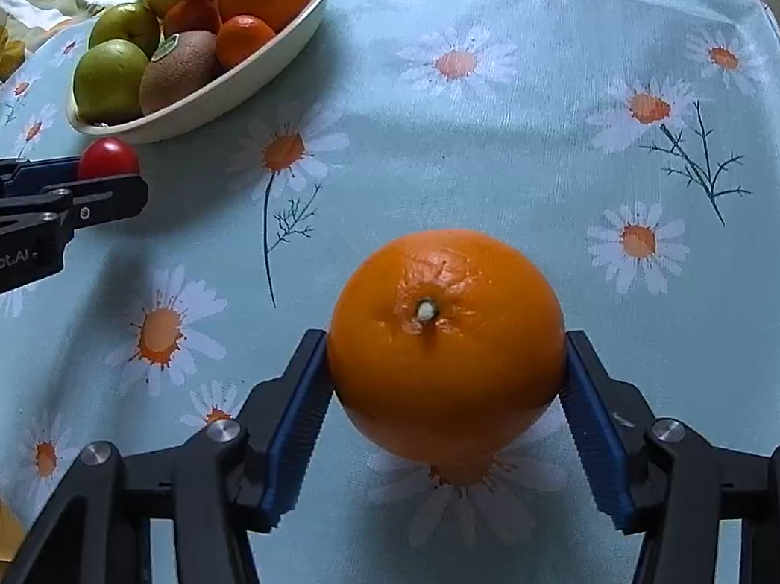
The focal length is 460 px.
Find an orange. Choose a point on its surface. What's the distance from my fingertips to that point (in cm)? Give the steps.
Where the fingertips would meet: pixel (445, 351), depth ≈ 12.9 cm
Orange: pixel (447, 330), depth ≈ 9.3 cm
Ahead = object depth - fingertip depth = 9.3 - 12.9 = -3.6 cm
Right of the fingertips ≈ 0.0 cm
Down from the fingertips ≈ -1.5 cm
Straight-line distance = sqrt(ahead^2 + right^2 + down^2) = sqrt((-3.6)^2 + 0.0^2 + (-1.5)^2) = 3.9 cm
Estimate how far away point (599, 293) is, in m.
0.157
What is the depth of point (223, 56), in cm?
20.6
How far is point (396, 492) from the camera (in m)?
0.130
